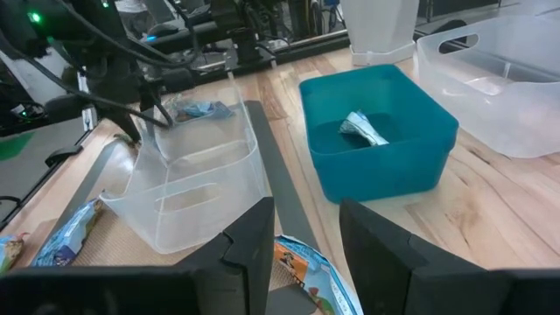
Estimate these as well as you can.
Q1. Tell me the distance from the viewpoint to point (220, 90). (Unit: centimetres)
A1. 65.4 centimetres

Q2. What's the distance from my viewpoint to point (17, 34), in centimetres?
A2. 28.0 centimetres

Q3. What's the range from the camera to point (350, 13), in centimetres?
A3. 53.8 centimetres

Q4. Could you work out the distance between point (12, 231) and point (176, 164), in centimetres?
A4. 21.6 centimetres

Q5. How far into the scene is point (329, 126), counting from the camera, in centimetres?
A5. 40.2 centimetres

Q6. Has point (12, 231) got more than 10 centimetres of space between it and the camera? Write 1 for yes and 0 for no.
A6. 1

